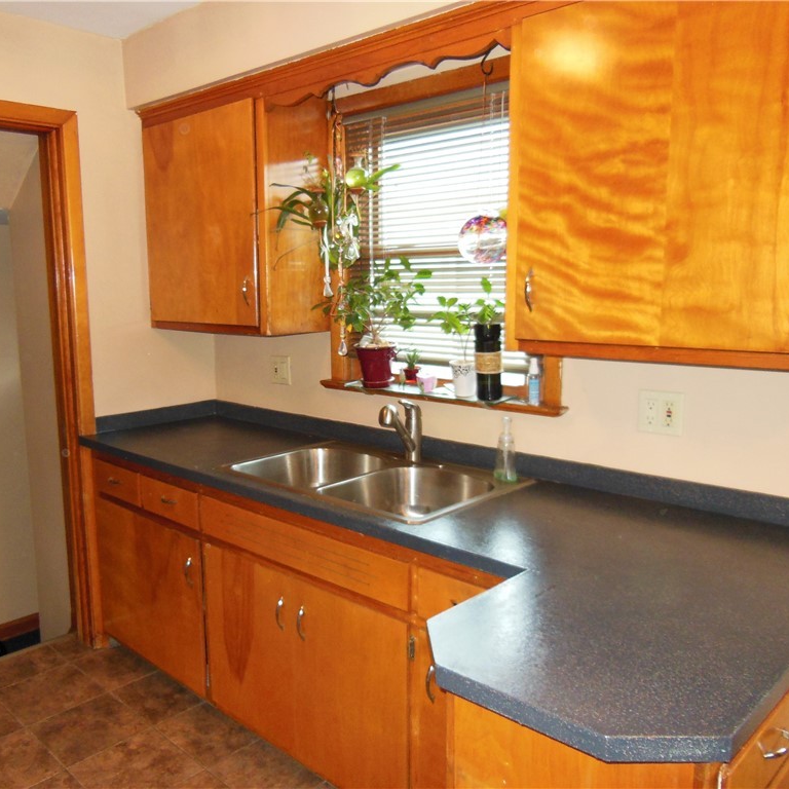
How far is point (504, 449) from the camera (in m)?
2.181
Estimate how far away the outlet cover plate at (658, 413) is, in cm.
198.8
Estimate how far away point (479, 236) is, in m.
1.942
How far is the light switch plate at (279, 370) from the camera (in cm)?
308.4
